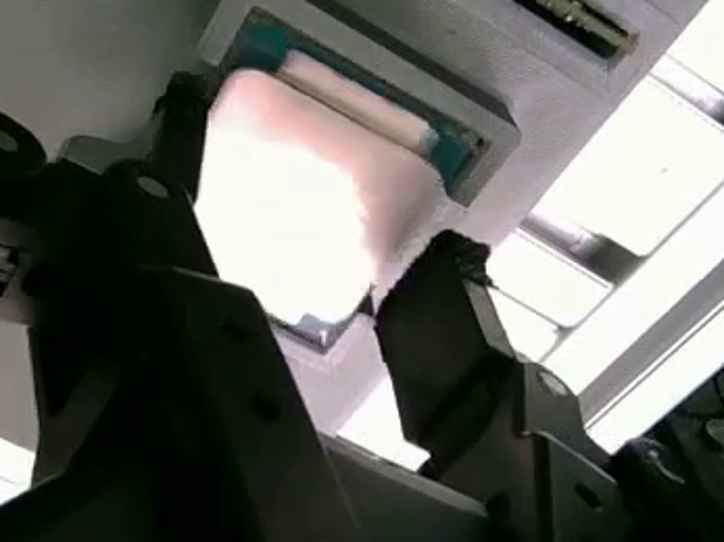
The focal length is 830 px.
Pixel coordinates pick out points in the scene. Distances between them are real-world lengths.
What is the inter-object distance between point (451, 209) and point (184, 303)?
85 millimetres

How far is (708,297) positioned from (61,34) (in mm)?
151

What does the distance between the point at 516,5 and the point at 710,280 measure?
97 millimetres

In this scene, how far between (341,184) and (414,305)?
0.085 ft

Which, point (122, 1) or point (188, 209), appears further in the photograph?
point (122, 1)

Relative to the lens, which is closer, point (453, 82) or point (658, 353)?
point (453, 82)

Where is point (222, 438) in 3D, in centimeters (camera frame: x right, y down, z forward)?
(-1.2, 1.5, 7.2)

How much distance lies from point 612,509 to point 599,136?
0.097 metres

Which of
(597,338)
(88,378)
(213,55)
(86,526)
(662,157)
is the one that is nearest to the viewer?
(86,526)

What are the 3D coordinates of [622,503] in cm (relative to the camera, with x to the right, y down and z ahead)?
(2.9, 2.7, 9.9)

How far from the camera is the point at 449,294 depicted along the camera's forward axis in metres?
0.138

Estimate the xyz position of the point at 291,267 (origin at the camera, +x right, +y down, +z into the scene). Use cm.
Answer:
(-1.4, -0.1, 16.0)

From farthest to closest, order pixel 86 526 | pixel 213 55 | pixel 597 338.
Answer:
1. pixel 597 338
2. pixel 213 55
3. pixel 86 526

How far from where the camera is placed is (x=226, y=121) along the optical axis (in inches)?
5.62

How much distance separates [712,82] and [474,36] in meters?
0.051

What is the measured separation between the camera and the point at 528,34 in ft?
0.429

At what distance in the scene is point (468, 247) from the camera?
0.474ft

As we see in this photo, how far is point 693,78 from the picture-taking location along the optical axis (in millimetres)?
169

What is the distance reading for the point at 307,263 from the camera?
0.525 feet

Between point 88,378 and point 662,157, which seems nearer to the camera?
point 88,378

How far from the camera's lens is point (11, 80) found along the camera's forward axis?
151 mm

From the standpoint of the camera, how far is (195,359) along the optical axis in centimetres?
7.8

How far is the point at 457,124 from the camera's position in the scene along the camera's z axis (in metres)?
0.151
